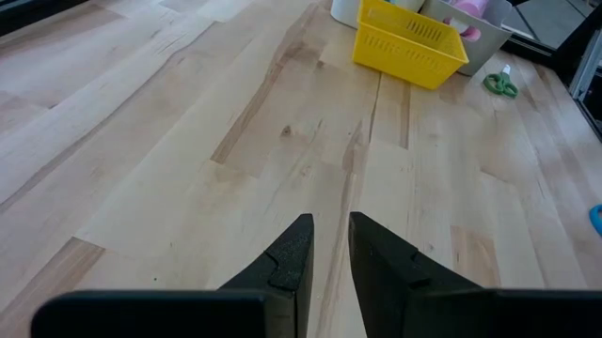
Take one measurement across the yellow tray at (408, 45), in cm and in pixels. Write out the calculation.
Real size ≈ 14.2 cm
Opposite edges: (359, 27), (462, 65)
Apparent size = √((462 - 359)² + (65 - 27)²) = 110 px
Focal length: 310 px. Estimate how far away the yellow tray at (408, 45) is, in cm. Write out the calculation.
Depth = focal length · real size / apparent size = 310 · 14.2 / 110 = 40.0 cm
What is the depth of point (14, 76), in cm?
25.2
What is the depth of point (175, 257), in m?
0.195
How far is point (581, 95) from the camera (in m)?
0.559
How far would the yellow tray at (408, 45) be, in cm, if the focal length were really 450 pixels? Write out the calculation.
Depth = focal length · real size / apparent size = 450 · 14.2 / 110 = 58.1 cm
